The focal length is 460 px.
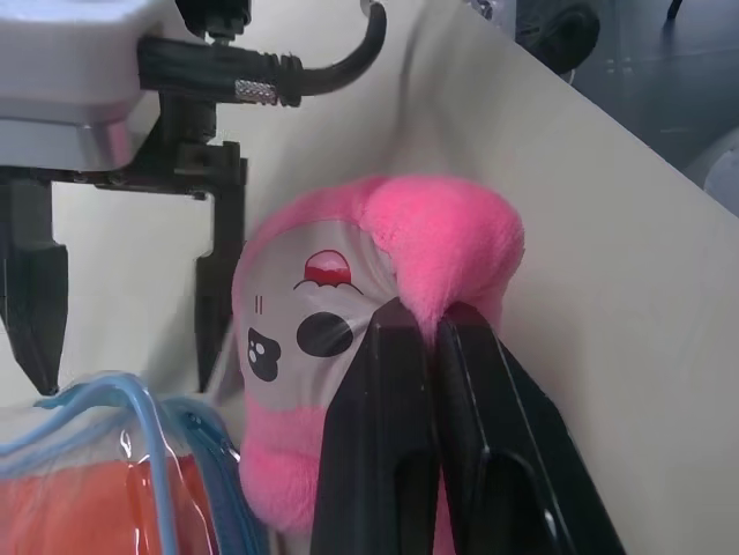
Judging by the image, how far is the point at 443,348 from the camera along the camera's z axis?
0.075 meters

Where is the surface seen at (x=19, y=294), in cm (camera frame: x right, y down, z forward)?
(-11.2, 0.5, 14.4)

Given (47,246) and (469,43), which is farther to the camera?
(469,43)

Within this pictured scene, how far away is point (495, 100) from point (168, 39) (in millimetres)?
170

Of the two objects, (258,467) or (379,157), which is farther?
(379,157)

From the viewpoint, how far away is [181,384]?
178 millimetres

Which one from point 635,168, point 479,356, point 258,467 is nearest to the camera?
point 479,356

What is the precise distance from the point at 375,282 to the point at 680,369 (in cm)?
9.6

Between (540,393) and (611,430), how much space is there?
0.268 ft

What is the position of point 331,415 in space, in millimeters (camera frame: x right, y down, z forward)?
(-5, 20, 65)

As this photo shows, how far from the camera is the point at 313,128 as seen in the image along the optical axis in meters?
0.250

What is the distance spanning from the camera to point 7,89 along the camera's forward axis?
3.21 inches

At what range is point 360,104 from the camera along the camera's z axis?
0.250 meters

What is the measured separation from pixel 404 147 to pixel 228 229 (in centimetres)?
10.2

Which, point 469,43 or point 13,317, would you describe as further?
point 469,43

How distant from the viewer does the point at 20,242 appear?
5.46 inches

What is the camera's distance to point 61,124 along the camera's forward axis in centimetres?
8.8

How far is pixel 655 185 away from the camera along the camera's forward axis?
0.167 m

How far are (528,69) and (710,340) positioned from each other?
0.506 feet

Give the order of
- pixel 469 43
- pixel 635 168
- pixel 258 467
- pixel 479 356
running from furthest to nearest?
pixel 469 43 → pixel 635 168 → pixel 258 467 → pixel 479 356

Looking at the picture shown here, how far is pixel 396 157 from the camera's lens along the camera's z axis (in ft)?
0.716

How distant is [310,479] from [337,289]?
0.045 m

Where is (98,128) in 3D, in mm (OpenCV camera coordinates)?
(-53, -30, 88)
